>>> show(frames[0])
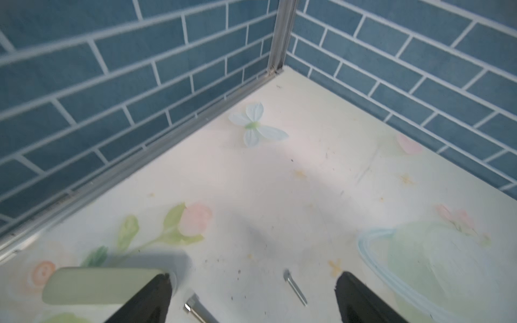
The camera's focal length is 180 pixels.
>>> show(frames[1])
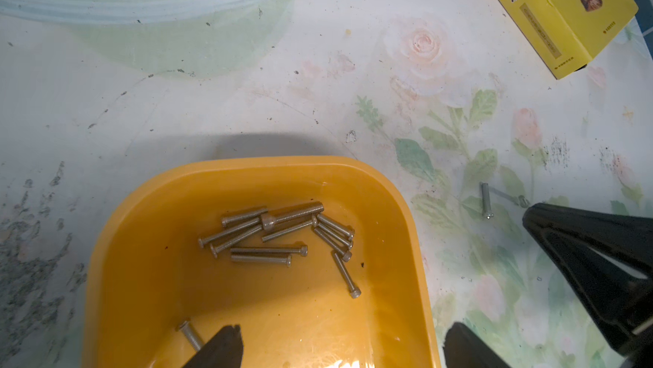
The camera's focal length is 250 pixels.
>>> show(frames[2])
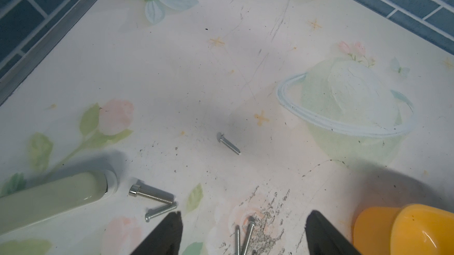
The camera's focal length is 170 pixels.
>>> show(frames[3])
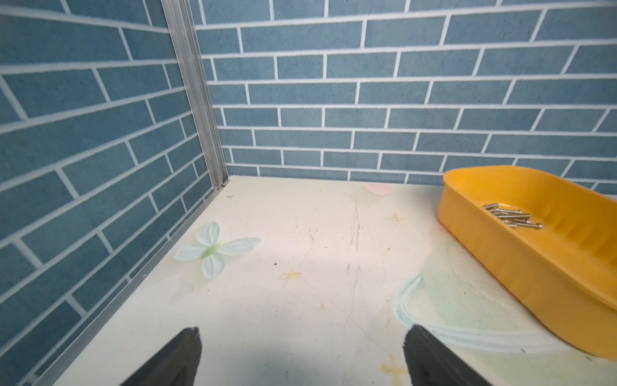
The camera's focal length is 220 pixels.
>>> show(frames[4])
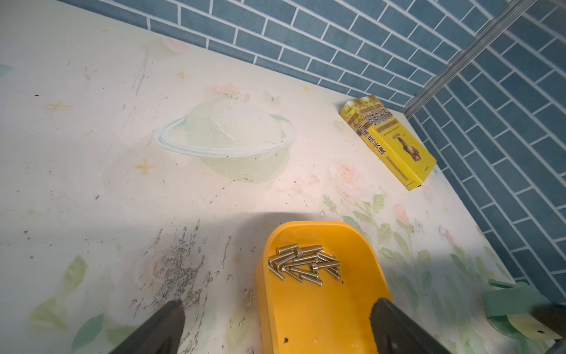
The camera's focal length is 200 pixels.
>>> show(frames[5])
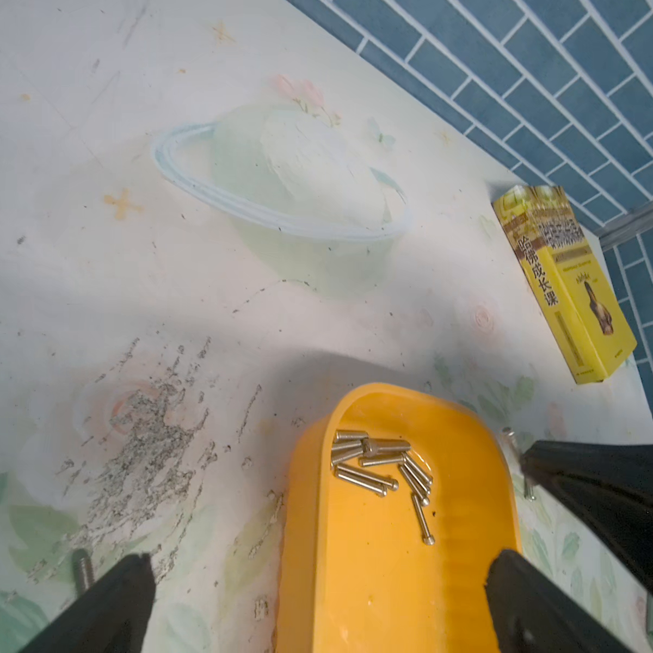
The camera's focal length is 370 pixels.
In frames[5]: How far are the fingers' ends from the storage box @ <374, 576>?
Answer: 19.1cm
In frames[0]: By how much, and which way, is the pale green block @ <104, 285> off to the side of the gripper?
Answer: left by 15.1cm
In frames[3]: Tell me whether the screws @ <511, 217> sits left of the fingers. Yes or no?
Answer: no
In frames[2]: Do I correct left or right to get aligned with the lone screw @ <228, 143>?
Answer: left
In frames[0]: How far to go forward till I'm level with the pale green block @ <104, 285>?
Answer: 5.3cm
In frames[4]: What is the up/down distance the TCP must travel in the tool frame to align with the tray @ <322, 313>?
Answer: down by 17.1cm
